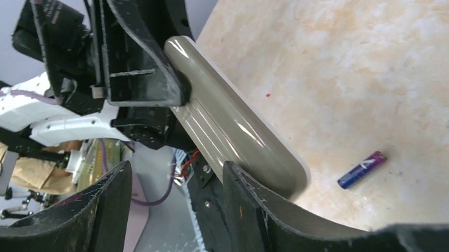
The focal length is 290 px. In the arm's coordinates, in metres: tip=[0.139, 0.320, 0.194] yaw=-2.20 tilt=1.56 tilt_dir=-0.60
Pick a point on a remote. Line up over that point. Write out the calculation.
Remote: at (222, 126)
Where the gripper would land: (377, 228)
Error right in the picture ≈ 0.020 m (as if seen from straight overhead; perspective puts the point's pixel left of the landing spot)
Error up in the picture ≈ 0.021 m
Picture right, in the arm's axes = (cos(yaw), sin(yaw)) = (cos(-2.20), sin(-2.20)) = (-0.589, -0.808)
Picture up, in the arm's axes = (-sin(yaw), cos(yaw)) = (0.808, -0.589)
Move = error right × picture right + error up × picture up = 0.020 × (-0.589, -0.808) + 0.021 × (0.808, -0.589) = (0.005, -0.029) m
Goal = tip + move = (0.139, 0.320) + (0.005, -0.029) = (0.144, 0.291) m
Distance to move = √(0.005² + (-0.029)²) = 0.029 m
Lined up to begin with (within 0.02 m)? 0.029 ≥ 0.02, so no
